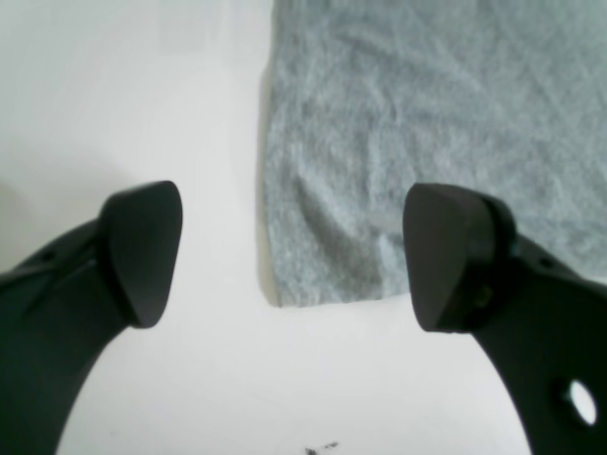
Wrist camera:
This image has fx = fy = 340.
### the depth at pixel x=513, y=139? Answer in cm. A rough figure will do. Don't use digits.
Twenty-six centimetres

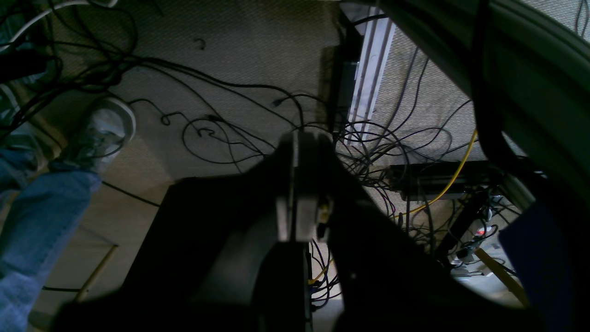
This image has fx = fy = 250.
### the depth at pixel x=149, y=178? Answer in cm. A rough figure will do. Don't use digits.
Ninety-three centimetres

